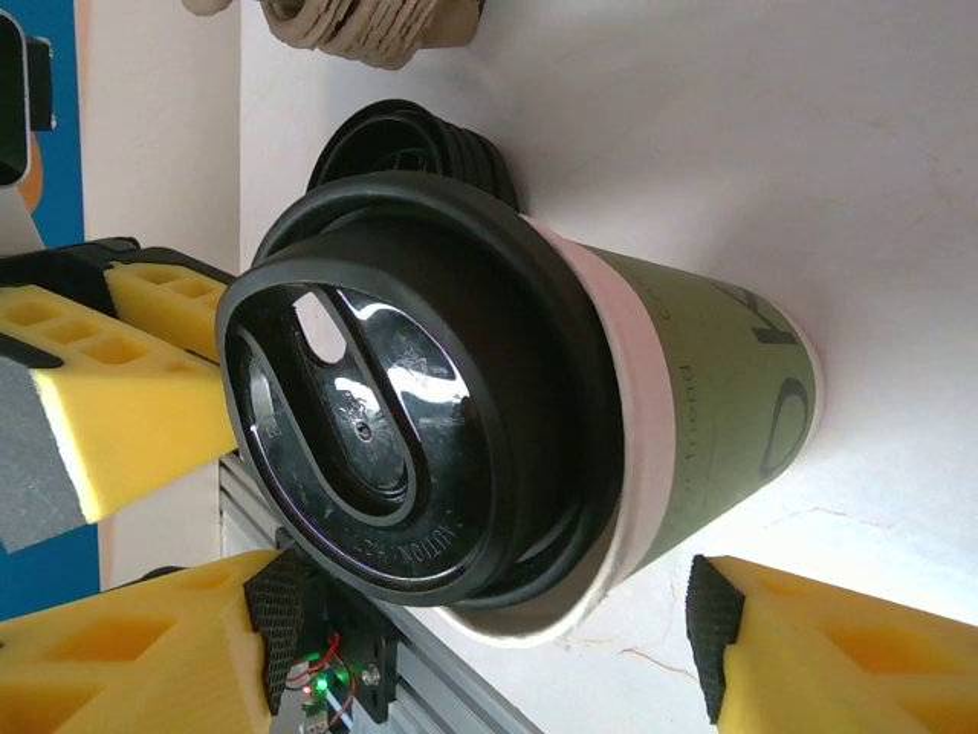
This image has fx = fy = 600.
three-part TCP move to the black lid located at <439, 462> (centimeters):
left 0.9 / up 1.6 / forward 0.9
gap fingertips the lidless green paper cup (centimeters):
6.1
